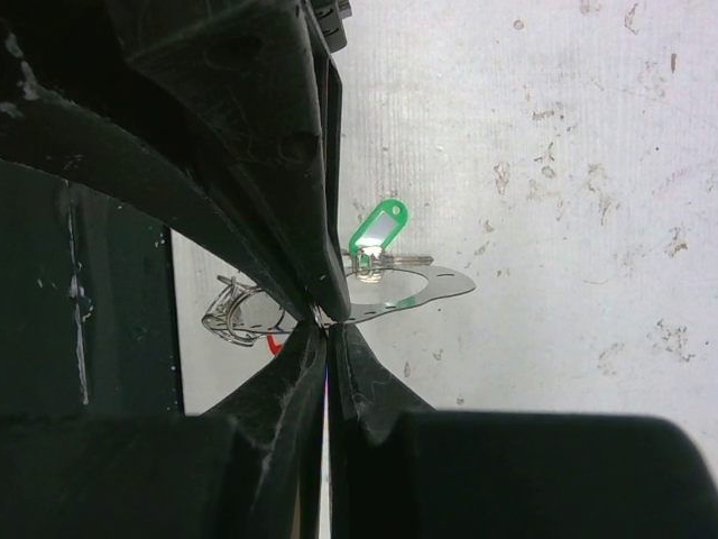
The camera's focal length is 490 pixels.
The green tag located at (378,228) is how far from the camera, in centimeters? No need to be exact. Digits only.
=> 33
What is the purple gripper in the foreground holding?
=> The gripper is black, not purple; it's holding a flat metal piece.
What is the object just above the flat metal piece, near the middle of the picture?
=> It is a green plastic key tag with a pale label.
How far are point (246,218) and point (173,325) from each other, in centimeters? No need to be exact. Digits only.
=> 24
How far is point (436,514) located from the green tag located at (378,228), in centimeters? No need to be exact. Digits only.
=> 31
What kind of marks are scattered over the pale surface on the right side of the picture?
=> Small brownish scuffs and specks
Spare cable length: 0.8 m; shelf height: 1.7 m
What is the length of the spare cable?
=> The spare cable is 0.8 m long.
